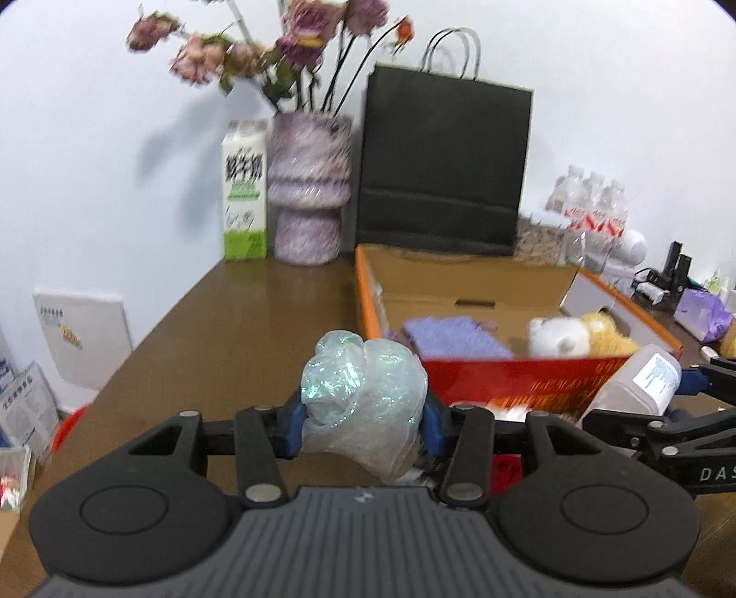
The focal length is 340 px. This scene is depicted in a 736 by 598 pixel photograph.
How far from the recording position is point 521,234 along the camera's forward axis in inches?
20.78

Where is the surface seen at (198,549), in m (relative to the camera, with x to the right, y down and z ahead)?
(-0.026, 0.038, 0.040)

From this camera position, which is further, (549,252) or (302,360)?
(549,252)

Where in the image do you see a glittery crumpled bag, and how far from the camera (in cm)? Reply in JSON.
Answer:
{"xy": [363, 395], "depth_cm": 12.6}

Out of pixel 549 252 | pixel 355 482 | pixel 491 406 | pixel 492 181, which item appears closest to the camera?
pixel 355 482

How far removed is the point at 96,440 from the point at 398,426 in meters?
0.241

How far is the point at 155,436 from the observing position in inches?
3.04

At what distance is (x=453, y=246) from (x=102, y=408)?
1.694 feet

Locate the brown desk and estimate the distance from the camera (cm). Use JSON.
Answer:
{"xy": [239, 322], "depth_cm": 37.6}

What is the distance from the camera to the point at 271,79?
0.426 meters

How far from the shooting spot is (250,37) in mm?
467

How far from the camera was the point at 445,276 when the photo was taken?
1.439 feet

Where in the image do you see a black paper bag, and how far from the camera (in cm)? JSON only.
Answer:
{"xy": [444, 163], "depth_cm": 48.2}

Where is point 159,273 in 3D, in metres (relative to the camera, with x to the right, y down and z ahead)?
(-0.466, -0.079, 0.677)

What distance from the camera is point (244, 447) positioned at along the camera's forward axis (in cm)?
7.7

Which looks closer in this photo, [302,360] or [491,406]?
[491,406]

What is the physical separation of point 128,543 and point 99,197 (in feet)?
2.815

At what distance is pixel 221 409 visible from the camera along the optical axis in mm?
251

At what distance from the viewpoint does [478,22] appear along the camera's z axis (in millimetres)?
449

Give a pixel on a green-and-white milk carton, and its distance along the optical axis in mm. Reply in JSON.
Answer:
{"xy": [244, 191], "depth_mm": 511}

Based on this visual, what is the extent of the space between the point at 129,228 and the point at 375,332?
27.51 inches
